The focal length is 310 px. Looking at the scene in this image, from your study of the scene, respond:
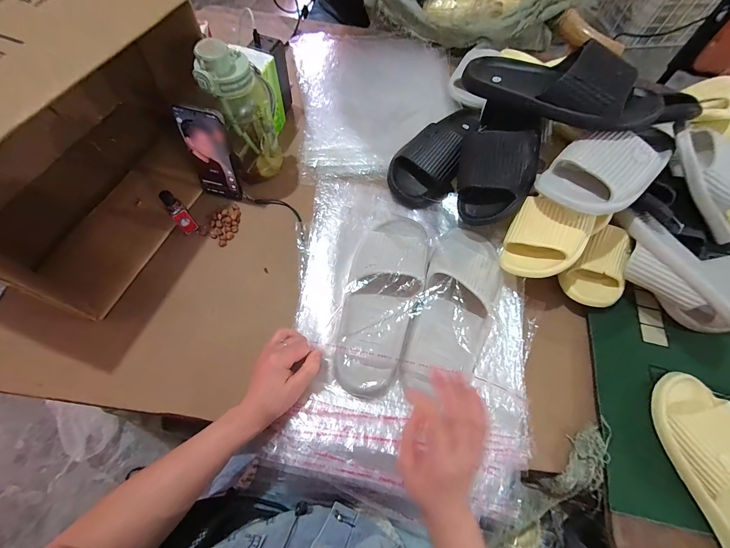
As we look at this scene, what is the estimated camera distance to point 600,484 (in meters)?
0.408

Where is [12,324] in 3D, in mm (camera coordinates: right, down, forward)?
(-497, 71, 438)

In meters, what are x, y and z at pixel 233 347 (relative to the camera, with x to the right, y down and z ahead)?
(-0.239, 0.134, 0.564)

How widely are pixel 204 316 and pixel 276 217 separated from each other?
215mm

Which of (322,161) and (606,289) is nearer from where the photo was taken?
(606,289)

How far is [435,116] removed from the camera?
0.667 m

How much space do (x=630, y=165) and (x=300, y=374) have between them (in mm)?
520

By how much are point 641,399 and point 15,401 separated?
1.644m

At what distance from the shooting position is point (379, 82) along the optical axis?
2.278 ft

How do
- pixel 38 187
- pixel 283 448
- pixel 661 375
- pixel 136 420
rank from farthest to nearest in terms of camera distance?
pixel 136 420 > pixel 38 187 > pixel 661 375 > pixel 283 448

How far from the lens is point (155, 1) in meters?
0.384

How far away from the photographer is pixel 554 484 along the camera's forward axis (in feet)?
1.407

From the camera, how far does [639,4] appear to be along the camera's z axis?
6.099 feet

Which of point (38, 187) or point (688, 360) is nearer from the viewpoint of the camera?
point (688, 360)

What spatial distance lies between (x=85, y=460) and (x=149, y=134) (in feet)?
3.330

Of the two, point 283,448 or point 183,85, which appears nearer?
point 283,448

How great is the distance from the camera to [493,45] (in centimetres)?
77.5

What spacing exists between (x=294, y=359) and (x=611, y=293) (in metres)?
0.501

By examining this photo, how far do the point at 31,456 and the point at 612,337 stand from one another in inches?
64.35

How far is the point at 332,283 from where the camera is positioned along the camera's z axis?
1.617 feet

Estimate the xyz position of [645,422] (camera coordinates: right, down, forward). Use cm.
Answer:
(39.8, 21.0, 44.1)

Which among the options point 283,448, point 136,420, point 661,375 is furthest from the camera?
point 136,420

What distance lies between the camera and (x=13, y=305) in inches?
17.52
